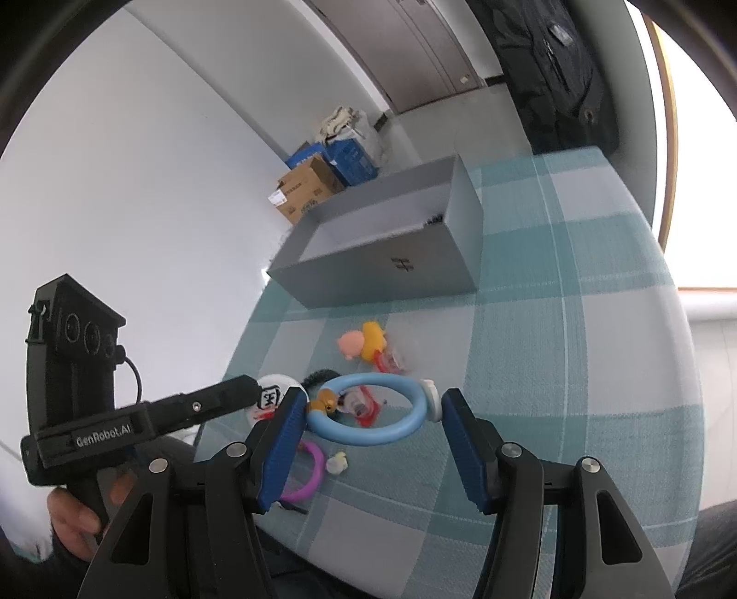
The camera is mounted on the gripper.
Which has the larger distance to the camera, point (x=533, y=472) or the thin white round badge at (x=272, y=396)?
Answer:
The thin white round badge at (x=272, y=396)
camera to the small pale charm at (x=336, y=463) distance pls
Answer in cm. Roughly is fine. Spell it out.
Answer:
Sixteen centimetres
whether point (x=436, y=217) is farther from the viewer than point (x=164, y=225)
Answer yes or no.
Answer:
No
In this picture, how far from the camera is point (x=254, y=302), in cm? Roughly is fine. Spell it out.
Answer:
One hundred twelve centimetres
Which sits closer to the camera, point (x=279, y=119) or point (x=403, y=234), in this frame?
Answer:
Point (x=403, y=234)
